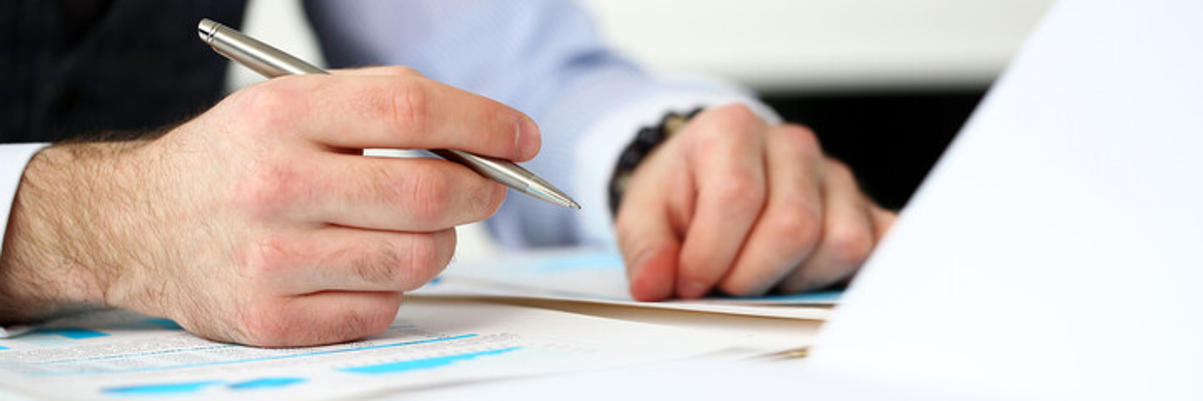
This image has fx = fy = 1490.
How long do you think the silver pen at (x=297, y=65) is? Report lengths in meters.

About 0.129 m.

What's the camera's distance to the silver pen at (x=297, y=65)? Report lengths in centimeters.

About 45.8 cm.

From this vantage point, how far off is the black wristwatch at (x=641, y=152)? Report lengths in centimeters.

About 65.4 cm.

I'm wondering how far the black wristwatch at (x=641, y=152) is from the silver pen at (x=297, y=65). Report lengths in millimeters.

About 226 mm.

